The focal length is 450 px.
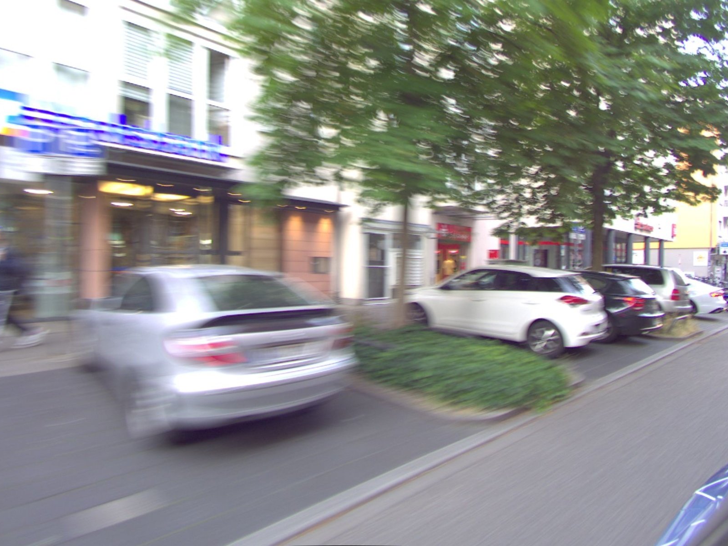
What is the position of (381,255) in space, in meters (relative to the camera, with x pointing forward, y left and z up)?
(16.92, -0.65, 0.61)

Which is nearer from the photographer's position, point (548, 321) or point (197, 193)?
point (548, 321)

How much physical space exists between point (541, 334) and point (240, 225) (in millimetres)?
8183

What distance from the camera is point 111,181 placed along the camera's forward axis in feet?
30.6

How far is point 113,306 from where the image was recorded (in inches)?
198

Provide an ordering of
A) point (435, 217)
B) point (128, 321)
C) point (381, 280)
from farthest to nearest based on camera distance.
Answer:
point (435, 217) > point (381, 280) > point (128, 321)

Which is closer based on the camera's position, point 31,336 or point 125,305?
point 125,305

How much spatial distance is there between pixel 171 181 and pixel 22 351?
4463 millimetres

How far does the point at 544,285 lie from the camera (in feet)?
25.8

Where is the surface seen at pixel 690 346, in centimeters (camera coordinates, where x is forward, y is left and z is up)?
(913, -640, -138)

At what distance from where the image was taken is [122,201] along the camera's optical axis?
489 inches

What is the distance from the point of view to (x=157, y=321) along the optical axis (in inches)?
147

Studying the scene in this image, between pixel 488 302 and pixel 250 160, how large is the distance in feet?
15.9

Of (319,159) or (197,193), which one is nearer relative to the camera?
(319,159)

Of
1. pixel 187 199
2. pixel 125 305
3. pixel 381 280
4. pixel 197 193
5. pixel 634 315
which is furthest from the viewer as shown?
pixel 381 280

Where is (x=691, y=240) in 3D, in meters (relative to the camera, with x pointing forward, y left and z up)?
(41.35, -29.11, 2.80)

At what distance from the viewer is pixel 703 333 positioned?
10775 mm

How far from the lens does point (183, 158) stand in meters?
9.46

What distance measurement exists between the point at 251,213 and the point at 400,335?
735 cm

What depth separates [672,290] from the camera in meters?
13.0

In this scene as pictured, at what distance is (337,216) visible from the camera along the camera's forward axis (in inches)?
568

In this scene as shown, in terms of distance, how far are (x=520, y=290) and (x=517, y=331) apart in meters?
0.70

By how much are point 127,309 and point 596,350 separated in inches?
306
